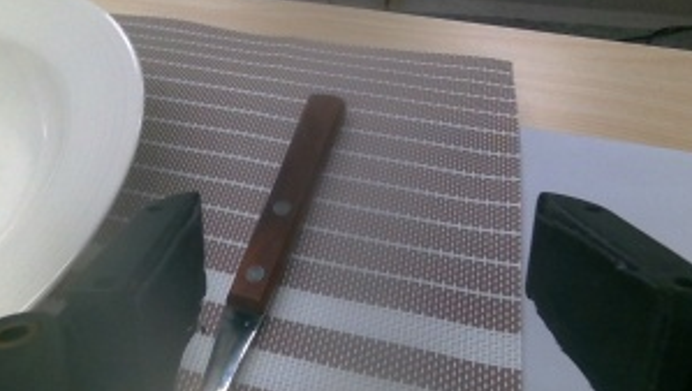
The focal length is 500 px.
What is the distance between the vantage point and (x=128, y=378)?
0.220ft

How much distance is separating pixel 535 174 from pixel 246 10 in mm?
190

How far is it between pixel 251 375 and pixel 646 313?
0.360 feet

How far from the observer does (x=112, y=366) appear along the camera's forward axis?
0.067 meters

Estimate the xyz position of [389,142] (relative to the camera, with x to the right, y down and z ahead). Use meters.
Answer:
(0.018, -0.022, 0.206)

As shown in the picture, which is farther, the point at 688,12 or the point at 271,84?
the point at 688,12

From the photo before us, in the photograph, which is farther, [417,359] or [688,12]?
[688,12]

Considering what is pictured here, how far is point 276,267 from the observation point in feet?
0.531

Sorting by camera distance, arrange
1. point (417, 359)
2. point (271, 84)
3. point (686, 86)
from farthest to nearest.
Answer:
1. point (686, 86)
2. point (271, 84)
3. point (417, 359)

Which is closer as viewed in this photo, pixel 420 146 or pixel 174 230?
pixel 174 230

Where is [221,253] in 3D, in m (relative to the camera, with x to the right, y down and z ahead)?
(-0.044, 0.020, 0.173)

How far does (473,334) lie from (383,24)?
0.186 meters

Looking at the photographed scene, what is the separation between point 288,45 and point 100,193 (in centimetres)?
14.5

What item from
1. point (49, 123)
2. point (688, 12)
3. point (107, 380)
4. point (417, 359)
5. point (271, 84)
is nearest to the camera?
point (107, 380)

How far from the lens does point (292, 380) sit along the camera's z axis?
0.147 meters

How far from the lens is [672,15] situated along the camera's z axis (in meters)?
1.356

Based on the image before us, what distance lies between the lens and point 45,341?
0.060 metres

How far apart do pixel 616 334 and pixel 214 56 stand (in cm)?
21.5

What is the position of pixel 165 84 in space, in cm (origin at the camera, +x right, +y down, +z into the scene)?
(-8.2, -5.1, 22.5)

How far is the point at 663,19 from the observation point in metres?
1.344

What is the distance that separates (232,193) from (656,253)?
0.470ft

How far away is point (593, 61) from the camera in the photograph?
0.866 ft

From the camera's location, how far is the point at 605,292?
0.080m
